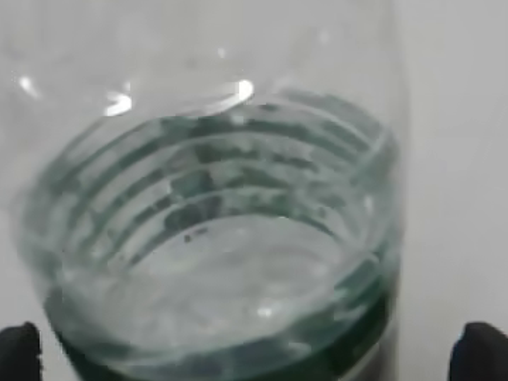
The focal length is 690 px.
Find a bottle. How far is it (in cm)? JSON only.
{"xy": [184, 77], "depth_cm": 31.7}
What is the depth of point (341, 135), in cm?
26.4
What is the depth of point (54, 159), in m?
0.28
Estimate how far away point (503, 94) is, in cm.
27.3
